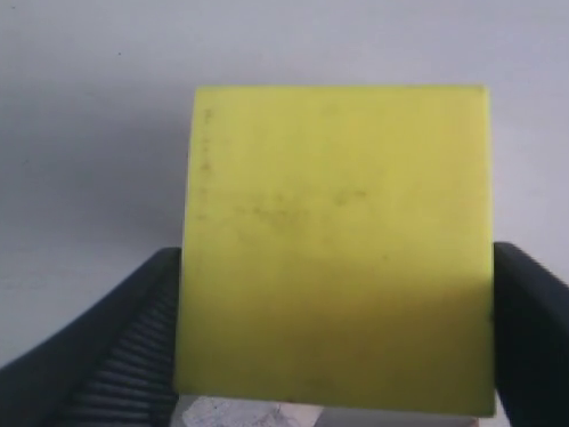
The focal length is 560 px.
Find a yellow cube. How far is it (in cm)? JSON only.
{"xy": [336, 279], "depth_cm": 10.0}
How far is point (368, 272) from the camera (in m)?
0.100
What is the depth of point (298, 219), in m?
0.103
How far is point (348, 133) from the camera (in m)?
0.105
